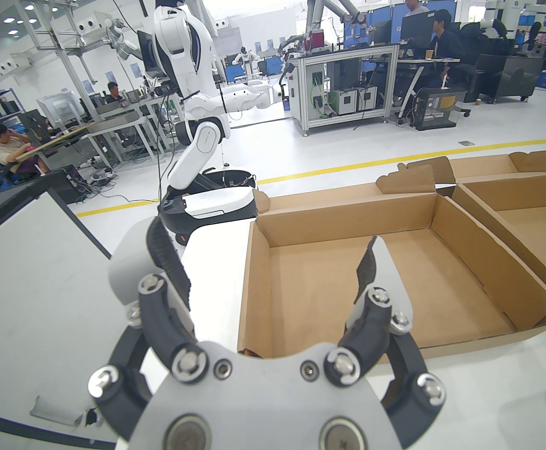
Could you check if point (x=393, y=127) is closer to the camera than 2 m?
no

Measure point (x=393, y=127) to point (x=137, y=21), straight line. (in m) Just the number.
4.72

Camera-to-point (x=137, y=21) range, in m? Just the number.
3.32

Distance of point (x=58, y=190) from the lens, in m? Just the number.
2.58

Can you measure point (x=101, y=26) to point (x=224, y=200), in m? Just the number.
4.24

